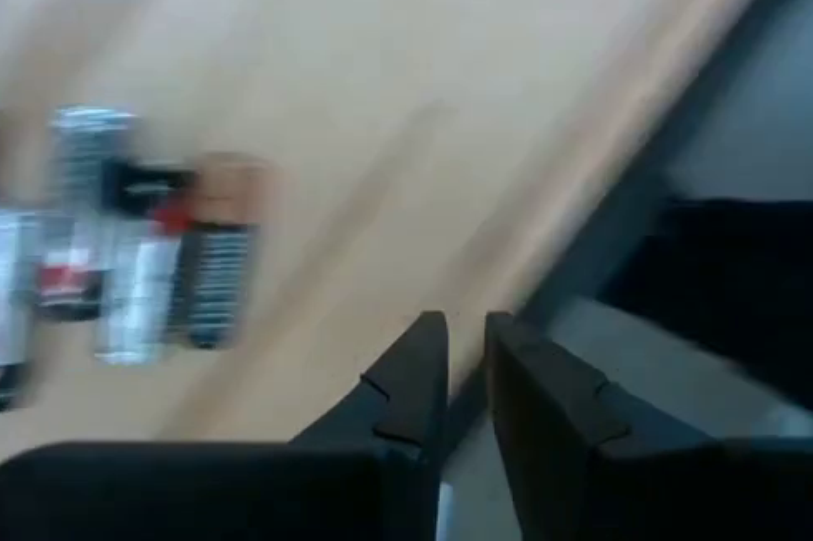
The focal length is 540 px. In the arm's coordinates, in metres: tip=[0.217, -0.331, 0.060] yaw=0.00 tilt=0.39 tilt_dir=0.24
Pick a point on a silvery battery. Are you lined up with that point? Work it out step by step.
Silvery battery: at (135, 319)
Where the gripper would land: (381, 272)
Error right in the image ≈ -0.065 m
Error up in the image ≈ -0.005 m
Image right, in the arm's axes = (cos(yaw), sin(yaw)) = (cos(0.00), sin(0.00)) = (1.000, 0.000)
Image up, in the arm's axes = (-sin(yaw), cos(yaw)) = (0.000, 1.000)
Move = error right × image right + error up × image up = -0.065 × (1.000, 0.000) + (-0.005) × (0.000, 1.000) = (-0.065, -0.005) m
New position = tip + move = (0.217, -0.331) + (-0.065, -0.005) = (0.152, -0.336) m
Distance to move = √((-0.065)² + (-0.005)²) = 0.065 m
Lined up (within 0.02 m)? 0.065 ≥ 0.02, so no
